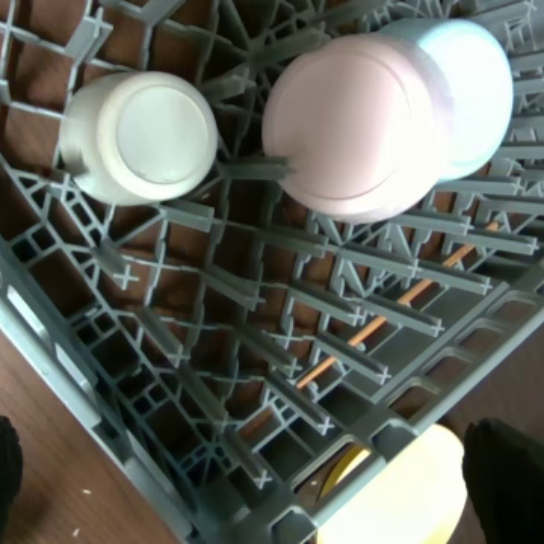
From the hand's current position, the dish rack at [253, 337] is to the right.
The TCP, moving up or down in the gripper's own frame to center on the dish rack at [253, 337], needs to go 5 in down.
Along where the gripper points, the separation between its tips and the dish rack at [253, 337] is 9 in.
